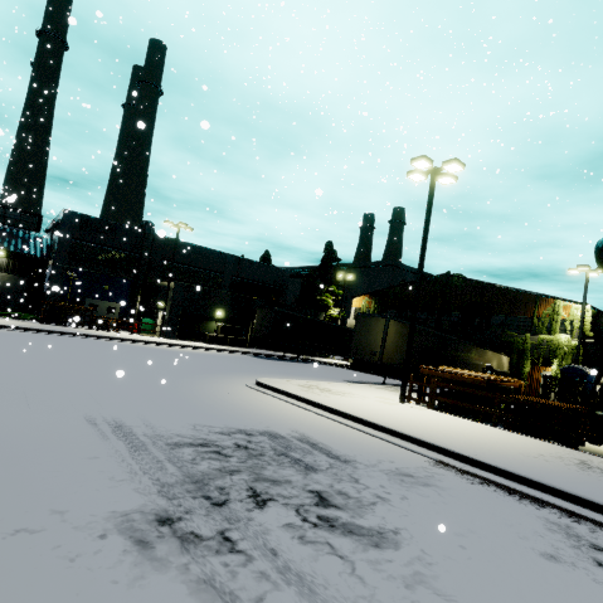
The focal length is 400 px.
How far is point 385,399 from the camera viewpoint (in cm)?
1648

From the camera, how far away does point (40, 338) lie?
76.1 ft

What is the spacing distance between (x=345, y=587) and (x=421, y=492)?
344 cm

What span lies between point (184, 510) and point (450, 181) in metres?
16.7

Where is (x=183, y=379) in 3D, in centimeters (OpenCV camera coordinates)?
(-452, 308, 1570)

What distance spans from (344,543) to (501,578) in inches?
71.8

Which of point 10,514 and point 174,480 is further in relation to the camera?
point 174,480

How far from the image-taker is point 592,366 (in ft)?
96.7

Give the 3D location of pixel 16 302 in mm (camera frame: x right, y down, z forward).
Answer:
(-28397, 304, 41887)

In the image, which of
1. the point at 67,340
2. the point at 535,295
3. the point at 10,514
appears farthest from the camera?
the point at 535,295

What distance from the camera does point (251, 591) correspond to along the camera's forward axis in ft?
11.9

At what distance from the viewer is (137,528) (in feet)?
14.6

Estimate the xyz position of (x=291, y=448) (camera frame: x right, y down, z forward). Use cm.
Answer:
(-19, 313, 838)

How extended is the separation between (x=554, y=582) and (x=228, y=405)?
29.7ft

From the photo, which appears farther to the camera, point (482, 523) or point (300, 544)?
point (482, 523)

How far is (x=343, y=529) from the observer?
16.6 ft

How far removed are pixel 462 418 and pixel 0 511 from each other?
1364cm

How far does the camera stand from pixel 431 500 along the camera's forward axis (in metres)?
6.50

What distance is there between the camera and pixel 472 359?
2800cm

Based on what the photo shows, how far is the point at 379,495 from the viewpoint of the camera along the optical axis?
643cm

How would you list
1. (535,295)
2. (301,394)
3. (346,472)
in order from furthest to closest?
(535,295), (301,394), (346,472)

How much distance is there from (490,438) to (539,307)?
77.0 ft

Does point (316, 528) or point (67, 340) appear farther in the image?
point (67, 340)
